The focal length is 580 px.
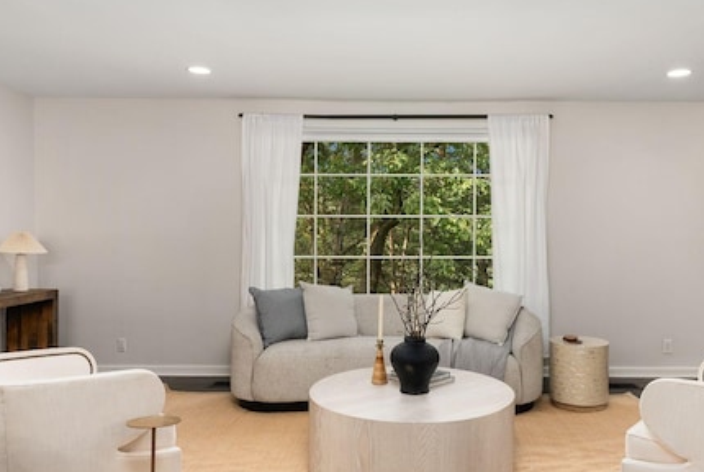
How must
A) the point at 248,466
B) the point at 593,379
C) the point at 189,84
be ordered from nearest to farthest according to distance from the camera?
the point at 248,466 → the point at 593,379 → the point at 189,84

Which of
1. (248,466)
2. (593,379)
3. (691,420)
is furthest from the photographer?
(593,379)

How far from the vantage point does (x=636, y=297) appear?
4771 millimetres

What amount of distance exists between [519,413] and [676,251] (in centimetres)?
215

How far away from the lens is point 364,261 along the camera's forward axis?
17.1 feet

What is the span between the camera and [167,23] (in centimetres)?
331

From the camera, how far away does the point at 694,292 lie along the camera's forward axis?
15.5ft

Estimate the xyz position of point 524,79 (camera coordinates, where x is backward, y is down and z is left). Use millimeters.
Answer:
(-4192, -1154, -1280)

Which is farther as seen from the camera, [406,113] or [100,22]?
[406,113]

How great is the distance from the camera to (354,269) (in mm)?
5248

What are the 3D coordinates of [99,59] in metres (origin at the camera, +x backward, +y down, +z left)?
(-4.02, -1.17, 1.67)

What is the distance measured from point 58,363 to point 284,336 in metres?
1.85

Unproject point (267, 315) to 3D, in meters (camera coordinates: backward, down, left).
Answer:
(-4.31, 0.59, 0.61)

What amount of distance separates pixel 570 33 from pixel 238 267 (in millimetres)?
3218

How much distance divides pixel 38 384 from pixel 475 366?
2.74 metres

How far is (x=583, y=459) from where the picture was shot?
305cm

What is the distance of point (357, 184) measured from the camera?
5207mm

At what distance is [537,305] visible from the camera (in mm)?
4734

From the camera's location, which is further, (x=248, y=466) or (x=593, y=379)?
(x=593, y=379)

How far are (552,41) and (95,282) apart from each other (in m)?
4.13

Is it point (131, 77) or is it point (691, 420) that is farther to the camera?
point (131, 77)

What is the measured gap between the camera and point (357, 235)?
17.1ft

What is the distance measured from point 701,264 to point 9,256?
581 cm
